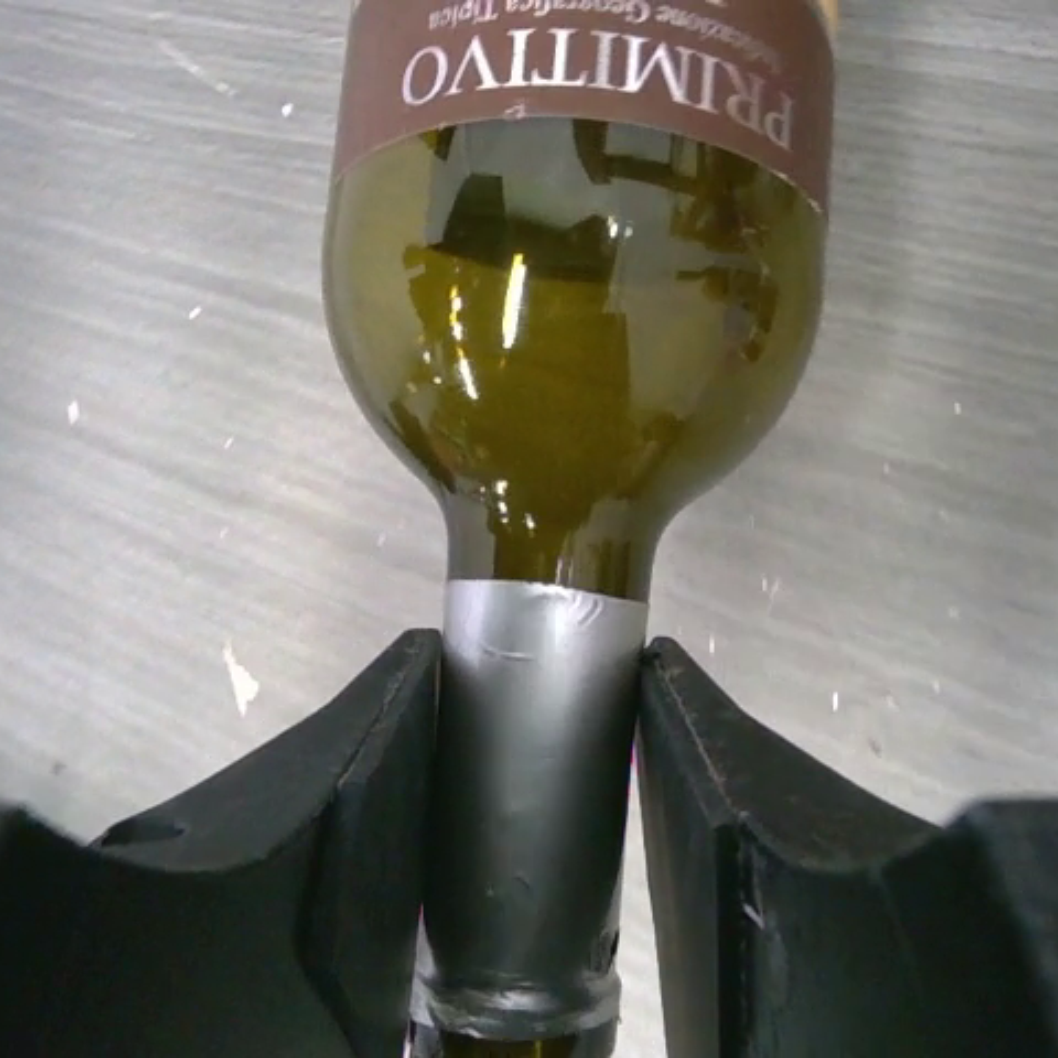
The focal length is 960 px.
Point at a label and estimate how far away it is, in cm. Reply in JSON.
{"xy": [710, 71], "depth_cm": 11.3}
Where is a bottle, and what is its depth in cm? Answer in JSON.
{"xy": [574, 230], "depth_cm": 11.2}
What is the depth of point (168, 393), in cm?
32.9
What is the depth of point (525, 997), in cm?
11.8
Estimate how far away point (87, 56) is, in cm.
33.0
